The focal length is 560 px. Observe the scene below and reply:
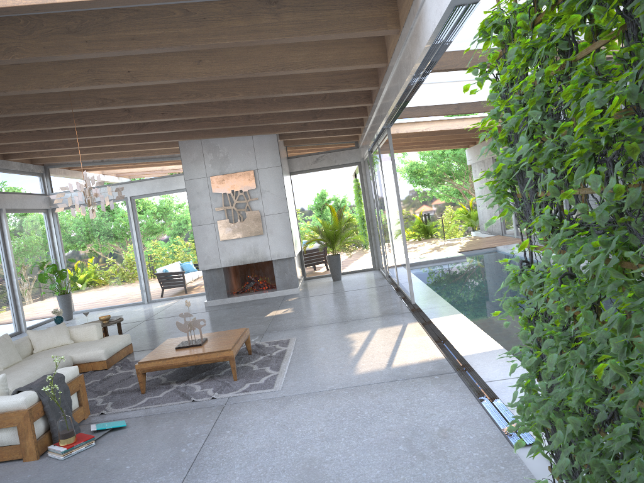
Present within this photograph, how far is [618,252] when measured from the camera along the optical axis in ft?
5.52

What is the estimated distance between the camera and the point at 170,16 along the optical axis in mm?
5017

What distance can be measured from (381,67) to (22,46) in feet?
12.7

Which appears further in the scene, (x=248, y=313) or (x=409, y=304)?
(x=248, y=313)

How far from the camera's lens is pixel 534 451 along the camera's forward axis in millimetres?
2472

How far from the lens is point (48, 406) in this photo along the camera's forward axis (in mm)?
4665

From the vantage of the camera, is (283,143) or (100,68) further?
(283,143)

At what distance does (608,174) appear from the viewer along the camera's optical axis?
168cm

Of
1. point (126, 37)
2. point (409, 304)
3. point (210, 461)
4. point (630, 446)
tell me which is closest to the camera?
point (630, 446)

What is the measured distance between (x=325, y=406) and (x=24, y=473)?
7.78ft

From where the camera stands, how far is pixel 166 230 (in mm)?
13825

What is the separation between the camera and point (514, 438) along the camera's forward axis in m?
3.59

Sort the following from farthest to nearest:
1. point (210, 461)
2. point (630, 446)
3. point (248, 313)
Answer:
point (248, 313) → point (210, 461) → point (630, 446)

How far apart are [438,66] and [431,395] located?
515 centimetres

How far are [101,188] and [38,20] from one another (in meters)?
9.18

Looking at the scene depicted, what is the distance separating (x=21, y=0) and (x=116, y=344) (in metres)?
4.91

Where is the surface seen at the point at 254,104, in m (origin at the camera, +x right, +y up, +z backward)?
(-1.04, 2.10, -8.54)

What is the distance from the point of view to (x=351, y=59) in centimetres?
616

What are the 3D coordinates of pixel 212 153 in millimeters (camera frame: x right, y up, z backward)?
(-2273, 1817, -11553)

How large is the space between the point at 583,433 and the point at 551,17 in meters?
1.52

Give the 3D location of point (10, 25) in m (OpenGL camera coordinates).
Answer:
(-2.82, 1.96, -5.05)

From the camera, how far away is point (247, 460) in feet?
12.7

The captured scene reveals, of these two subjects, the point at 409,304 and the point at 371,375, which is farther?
the point at 409,304
